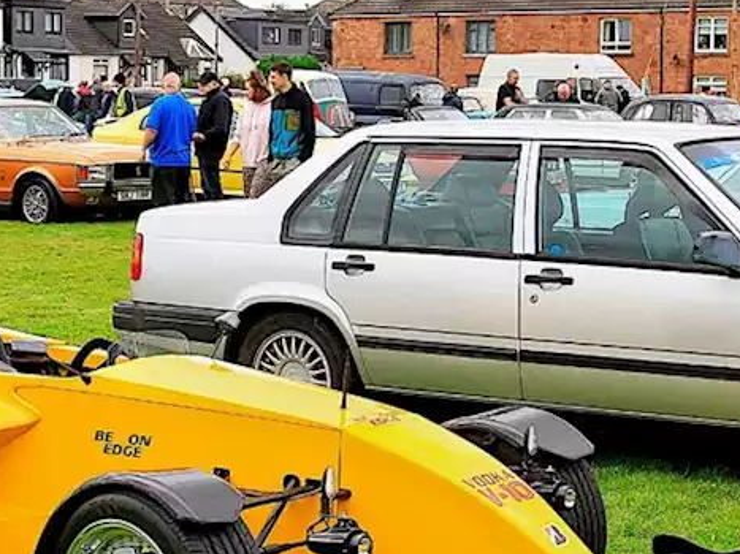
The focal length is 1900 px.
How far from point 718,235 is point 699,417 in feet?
2.68

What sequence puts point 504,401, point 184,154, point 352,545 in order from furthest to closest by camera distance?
point 184,154
point 504,401
point 352,545

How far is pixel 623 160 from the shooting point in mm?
8830

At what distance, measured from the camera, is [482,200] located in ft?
29.6

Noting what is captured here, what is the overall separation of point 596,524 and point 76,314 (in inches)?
330

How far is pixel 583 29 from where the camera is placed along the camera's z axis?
73139 millimetres

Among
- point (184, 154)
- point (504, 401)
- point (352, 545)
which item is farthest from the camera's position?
point (184, 154)

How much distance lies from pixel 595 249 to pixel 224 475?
330cm

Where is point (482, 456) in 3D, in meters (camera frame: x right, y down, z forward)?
(0.34, 0.54, 5.78)

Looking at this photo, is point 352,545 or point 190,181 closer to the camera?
point 352,545

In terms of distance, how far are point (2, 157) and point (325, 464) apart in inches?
700

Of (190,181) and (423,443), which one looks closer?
(423,443)

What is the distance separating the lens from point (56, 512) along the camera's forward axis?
5.61 metres

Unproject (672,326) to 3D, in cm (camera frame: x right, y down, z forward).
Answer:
(133, 22, 844)

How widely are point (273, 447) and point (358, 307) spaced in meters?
3.36

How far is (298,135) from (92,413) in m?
11.6

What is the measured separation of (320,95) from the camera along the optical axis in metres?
33.0

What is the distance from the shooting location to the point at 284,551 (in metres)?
5.65

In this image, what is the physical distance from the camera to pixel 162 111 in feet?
67.6

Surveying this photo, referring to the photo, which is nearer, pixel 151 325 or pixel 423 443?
pixel 423 443

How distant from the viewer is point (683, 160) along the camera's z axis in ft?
28.6

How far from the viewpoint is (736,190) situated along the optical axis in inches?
344

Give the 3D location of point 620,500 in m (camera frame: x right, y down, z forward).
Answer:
(1.08, 0.97, 8.33)
